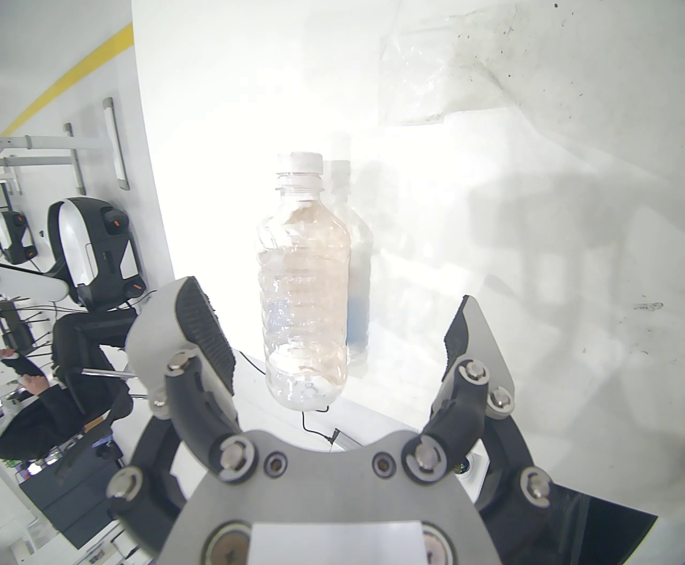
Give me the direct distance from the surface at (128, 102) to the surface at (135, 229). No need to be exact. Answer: 680 millimeters.
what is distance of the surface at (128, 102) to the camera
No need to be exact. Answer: 1175 millimeters.
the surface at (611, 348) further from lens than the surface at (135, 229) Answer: No.
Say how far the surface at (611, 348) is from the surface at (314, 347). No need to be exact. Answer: 177 millimeters.
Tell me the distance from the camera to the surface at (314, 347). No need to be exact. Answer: 180 millimeters.
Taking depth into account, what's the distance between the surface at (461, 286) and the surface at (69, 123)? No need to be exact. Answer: 2553 millimeters.
